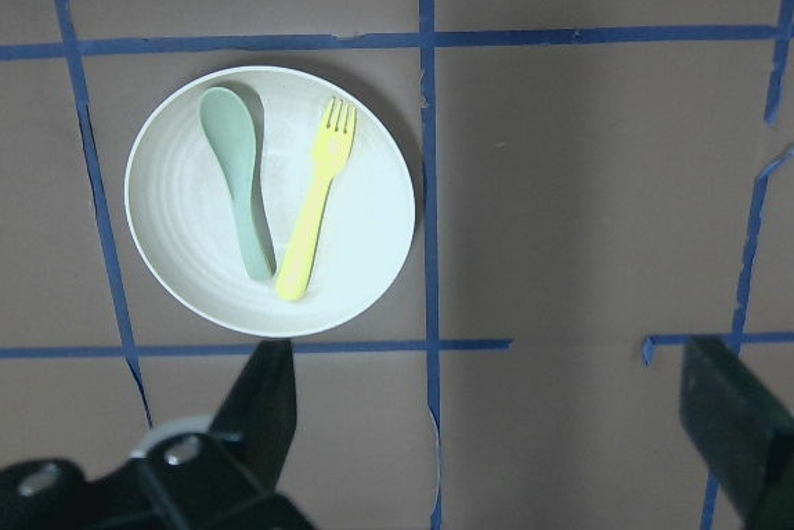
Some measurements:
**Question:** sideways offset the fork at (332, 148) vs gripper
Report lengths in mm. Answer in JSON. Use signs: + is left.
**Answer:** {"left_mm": 93}

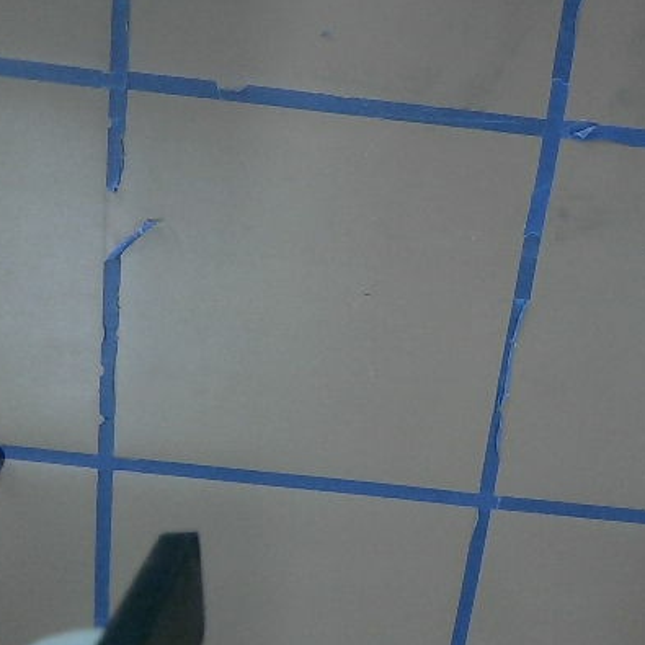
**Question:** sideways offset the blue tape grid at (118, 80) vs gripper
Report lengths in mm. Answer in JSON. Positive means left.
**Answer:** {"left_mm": 153}

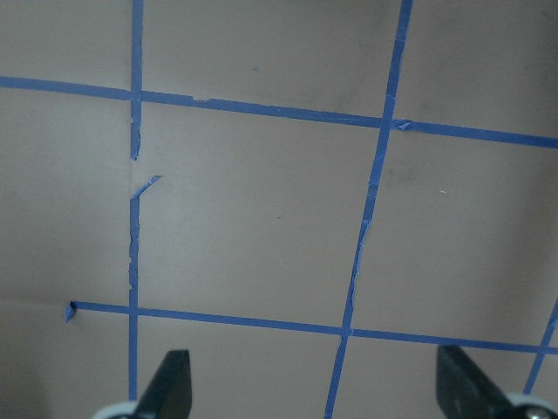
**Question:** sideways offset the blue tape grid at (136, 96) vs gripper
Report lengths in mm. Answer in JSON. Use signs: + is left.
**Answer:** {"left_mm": 152}

